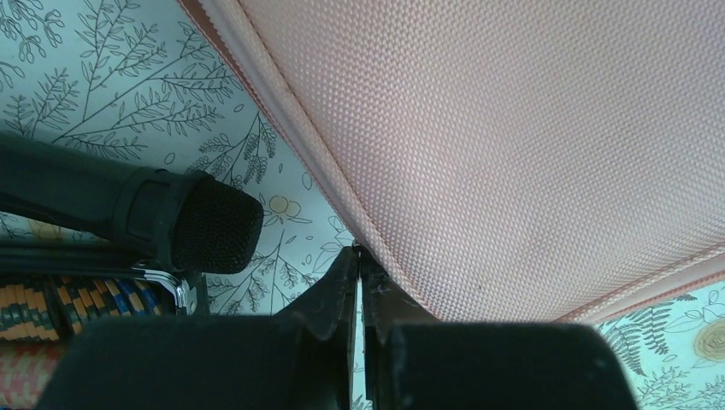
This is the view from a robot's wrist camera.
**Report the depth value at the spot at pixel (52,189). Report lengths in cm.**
16.3cm

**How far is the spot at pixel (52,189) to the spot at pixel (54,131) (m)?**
0.042m

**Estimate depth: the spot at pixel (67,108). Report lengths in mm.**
181mm

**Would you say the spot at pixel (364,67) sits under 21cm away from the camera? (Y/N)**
Y

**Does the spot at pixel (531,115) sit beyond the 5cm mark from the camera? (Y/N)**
Y

